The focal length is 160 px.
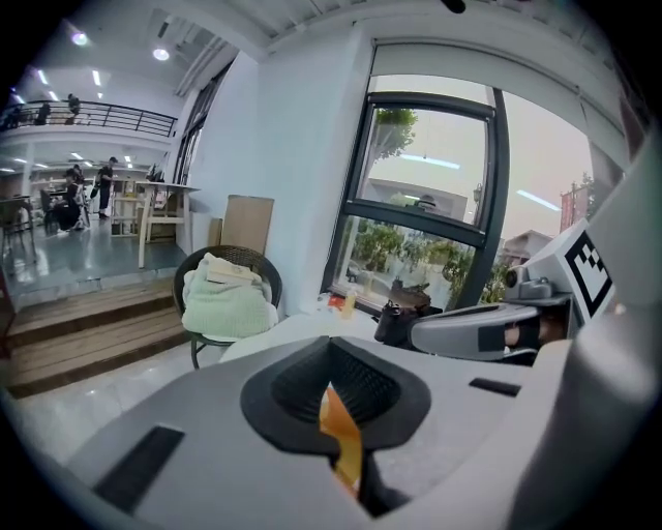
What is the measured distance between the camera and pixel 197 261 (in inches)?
27.37

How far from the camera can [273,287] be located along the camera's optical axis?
841 millimetres

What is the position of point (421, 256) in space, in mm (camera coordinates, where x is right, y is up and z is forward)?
(602, 37, 936)

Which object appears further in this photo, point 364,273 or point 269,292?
point 364,273

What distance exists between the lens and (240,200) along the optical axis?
43.68 inches

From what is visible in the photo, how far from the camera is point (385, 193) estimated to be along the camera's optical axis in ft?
3.022

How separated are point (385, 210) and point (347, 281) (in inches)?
23.47

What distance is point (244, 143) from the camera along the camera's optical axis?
1068mm

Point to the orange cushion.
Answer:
(342, 440)

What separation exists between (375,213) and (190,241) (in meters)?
1.679

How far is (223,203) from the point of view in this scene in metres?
1.268

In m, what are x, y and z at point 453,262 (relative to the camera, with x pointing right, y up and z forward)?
(0.781, -0.003, 0.833)

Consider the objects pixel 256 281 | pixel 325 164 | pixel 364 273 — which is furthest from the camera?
pixel 364 273

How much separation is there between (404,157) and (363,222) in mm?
511

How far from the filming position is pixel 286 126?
83.9 centimetres

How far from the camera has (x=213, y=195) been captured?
1.373 meters

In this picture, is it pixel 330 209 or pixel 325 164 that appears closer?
pixel 325 164

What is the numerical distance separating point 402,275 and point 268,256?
0.933 m
